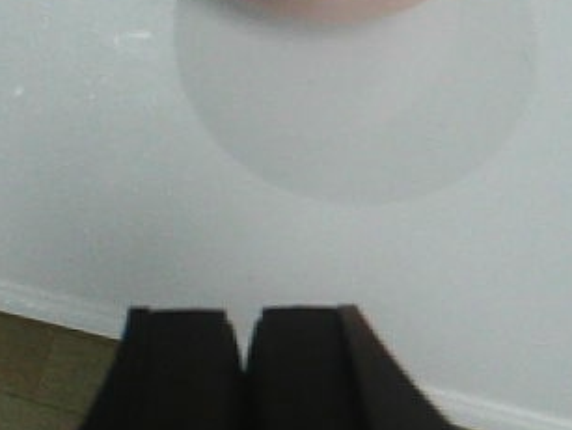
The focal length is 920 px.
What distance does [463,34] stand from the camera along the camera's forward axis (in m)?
0.349

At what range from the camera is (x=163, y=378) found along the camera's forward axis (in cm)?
9.5

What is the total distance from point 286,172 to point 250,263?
36 mm

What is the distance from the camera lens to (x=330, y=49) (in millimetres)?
344

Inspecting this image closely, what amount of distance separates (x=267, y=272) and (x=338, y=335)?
0.209 m

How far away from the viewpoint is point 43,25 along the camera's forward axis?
337 millimetres

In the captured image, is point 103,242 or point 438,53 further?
point 438,53

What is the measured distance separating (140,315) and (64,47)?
0.248m

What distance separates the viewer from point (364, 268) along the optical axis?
0.317 meters

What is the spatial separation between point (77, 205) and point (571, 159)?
0.176 metres

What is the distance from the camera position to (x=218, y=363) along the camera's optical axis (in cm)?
9.8

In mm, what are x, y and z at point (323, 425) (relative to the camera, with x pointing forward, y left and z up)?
(91, -3, -20)

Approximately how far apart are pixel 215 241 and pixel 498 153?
0.107 meters

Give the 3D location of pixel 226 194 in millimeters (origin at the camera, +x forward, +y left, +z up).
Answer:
(322, 21, 7)

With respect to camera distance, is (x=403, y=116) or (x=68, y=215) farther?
(x=403, y=116)

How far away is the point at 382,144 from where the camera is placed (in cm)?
33.2

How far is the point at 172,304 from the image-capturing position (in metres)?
0.308

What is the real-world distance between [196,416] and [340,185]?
0.787 ft

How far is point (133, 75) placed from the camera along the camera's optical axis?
13.15 inches

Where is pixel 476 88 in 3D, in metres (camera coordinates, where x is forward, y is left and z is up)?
(0.342, -0.070, 0.047)
